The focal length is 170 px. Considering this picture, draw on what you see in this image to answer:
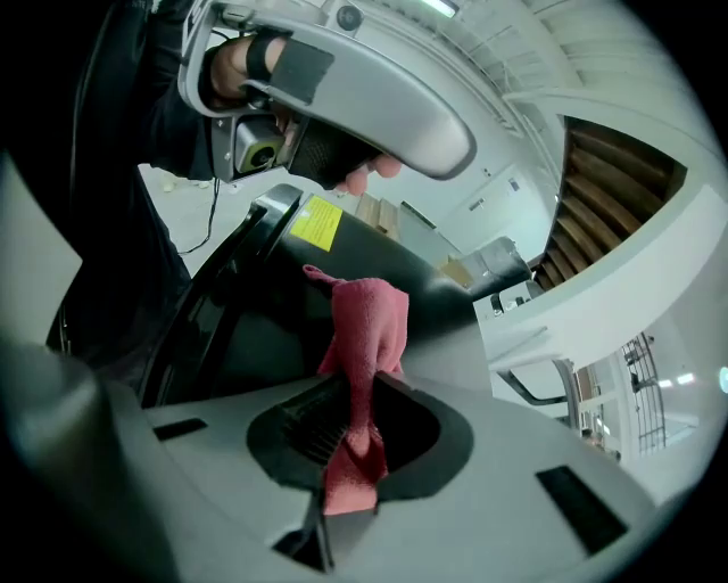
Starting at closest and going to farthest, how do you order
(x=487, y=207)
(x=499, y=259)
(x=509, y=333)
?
(x=509, y=333), (x=499, y=259), (x=487, y=207)

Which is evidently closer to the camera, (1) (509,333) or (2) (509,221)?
(1) (509,333)

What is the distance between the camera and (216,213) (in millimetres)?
1395

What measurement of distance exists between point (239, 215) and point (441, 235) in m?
3.590

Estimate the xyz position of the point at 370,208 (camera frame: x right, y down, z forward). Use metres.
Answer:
(0.137, -1.329, 2.720)

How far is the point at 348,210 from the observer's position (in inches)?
100.10

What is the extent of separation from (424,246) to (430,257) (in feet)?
0.831

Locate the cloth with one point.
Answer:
(366, 331)

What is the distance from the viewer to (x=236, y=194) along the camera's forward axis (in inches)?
63.60

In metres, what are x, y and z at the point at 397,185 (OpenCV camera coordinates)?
(0.636, -1.851, 2.777)

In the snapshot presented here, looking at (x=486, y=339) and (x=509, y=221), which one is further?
(x=509, y=221)

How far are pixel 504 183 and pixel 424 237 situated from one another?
1842 mm

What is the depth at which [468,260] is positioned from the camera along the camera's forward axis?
2.084 meters

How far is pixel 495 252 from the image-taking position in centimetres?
176.1

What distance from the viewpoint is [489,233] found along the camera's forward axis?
122.64 inches

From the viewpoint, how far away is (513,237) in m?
2.996

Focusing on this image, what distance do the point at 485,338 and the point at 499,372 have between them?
1.172 feet

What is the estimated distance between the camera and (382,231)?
250.6cm
